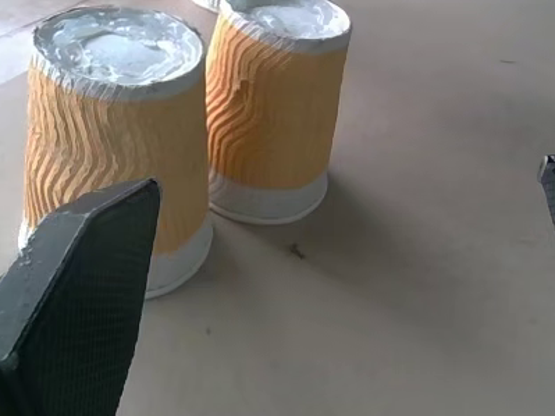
> Is it more than 130 millimeters from the camera to the spot at (118, 157)? Write 1 for yes and 0 for no.
1
> Along the viewing direction, how far away is the spot at (21, 305)? (in millimeters)
Around 64 millimeters.
> From the camera's point of view, is the spot at (192, 326) more than 100 millimeters away? Write 1 for yes and 0 for no.
1
> From where this photo was taken, how far away is the spot at (431, 373)? (in millimeters)
Around 194 millimeters.
